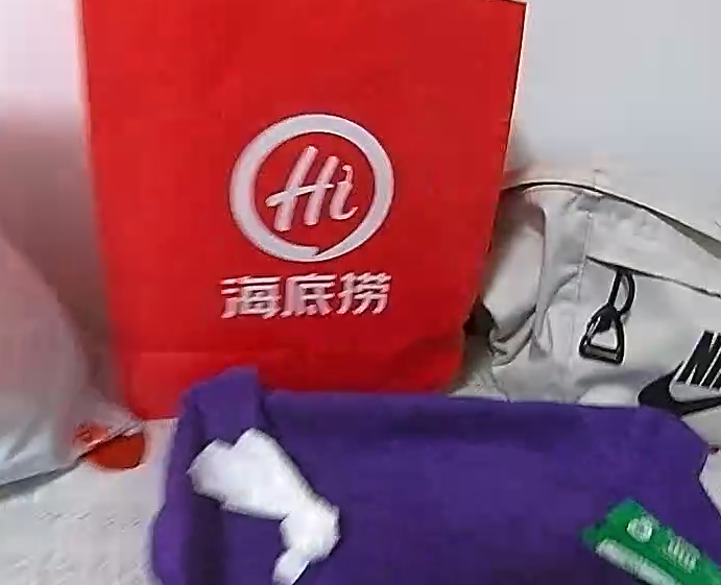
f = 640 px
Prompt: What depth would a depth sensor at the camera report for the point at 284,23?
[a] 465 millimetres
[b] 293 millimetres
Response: b

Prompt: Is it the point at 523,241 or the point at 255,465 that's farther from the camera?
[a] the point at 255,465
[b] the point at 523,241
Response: b

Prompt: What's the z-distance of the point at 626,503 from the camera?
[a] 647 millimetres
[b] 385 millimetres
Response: b

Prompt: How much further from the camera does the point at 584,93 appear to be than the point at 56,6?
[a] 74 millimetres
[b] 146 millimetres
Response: b

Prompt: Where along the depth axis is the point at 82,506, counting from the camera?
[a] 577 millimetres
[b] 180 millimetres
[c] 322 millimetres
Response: c

